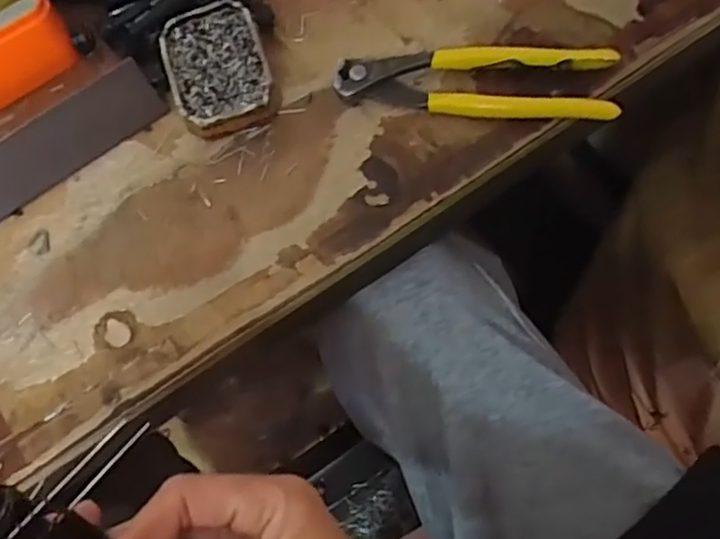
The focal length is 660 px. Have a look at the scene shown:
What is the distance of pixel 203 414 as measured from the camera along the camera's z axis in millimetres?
1063

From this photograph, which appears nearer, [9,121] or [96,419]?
[96,419]

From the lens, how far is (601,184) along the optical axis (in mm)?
998

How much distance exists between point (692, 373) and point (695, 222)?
0.497 feet

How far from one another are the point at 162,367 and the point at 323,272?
0.335 feet

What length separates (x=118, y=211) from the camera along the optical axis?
39.8cm

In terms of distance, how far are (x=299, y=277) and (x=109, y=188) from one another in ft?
0.447

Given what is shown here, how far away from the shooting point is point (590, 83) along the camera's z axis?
393 millimetres

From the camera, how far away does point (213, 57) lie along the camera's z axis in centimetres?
41.4

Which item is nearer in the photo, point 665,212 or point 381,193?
point 381,193

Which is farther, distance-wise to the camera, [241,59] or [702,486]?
[702,486]

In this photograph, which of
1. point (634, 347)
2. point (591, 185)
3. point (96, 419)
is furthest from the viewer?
point (591, 185)

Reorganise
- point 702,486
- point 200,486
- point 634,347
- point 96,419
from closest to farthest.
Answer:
point 200,486 < point 96,419 < point 702,486 < point 634,347

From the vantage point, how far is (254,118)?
395 mm

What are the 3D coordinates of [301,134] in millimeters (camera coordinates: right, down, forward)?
(-36, -83, 404)

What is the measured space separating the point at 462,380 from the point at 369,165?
14.0 cm

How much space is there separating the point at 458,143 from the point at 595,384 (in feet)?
1.651

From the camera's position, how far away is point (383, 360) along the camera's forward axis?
41.2 centimetres

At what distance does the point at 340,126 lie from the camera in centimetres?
40.3

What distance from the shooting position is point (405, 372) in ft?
1.329

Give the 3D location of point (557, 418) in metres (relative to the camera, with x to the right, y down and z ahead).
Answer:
(0.119, 0.089, 0.394)

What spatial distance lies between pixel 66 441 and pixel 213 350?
89mm

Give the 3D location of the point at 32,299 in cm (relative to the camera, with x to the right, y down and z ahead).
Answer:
(-19.1, 1.8, 38.2)
